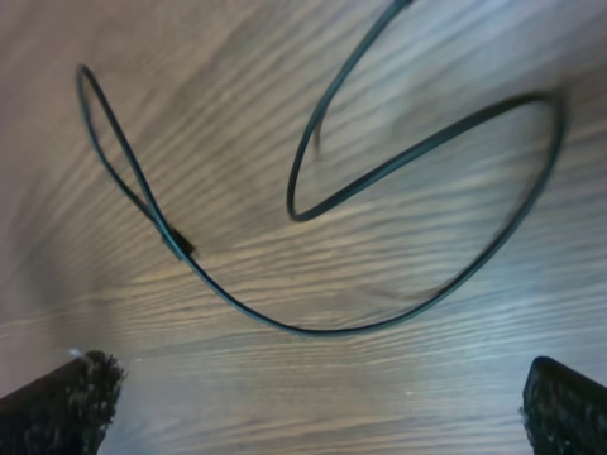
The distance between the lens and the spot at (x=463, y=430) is 0.28 m.
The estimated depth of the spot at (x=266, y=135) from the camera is 0.25 m.
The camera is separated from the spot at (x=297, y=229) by 0.27 m.
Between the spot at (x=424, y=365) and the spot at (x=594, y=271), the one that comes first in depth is the spot at (x=594, y=271).
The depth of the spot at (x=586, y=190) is 0.18 m.
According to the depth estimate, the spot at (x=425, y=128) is 0.20 m from the camera.
